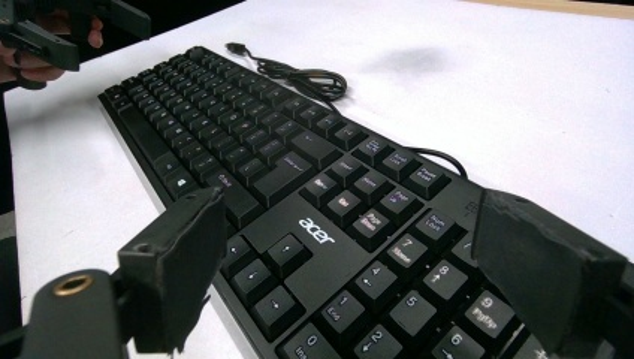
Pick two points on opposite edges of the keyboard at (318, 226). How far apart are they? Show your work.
True span ≈ 12.6 cm
Endpoints: (217, 290), (426, 160)
Span in the image = √((426 − 217)² + (290 − 160)²) = 246 px
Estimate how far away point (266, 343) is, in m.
0.128
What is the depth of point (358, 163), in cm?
18.4
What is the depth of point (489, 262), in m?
0.087
